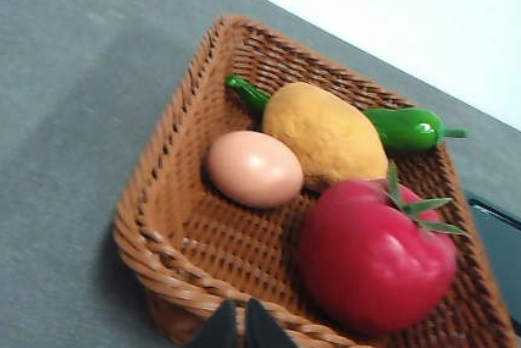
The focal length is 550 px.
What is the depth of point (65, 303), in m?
0.243
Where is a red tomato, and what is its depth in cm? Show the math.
Position in the image: (376, 272)
Edge pixels: (308, 211), (431, 309)
Size in the image = √((431 − 308)² + (309 − 211)²) = 157 px
True size ≈ 7.6 cm
Distance from the camera = focal length × true size / size in the image = 550 × 7.6 / 157 = 26.6 cm
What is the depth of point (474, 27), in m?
0.717
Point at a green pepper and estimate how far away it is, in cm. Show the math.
Position in the image: (406, 130)
Edge pixels: (414, 108), (414, 150)
Size in the image = 150 − 108 = 42 px
True size ≈ 3.2 cm
Distance from the camera = focal length × true size / size in the image = 550 × 3.2 / 42 = 41.9 cm
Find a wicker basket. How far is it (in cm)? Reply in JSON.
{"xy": [200, 249], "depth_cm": 29.2}
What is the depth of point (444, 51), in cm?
73.8
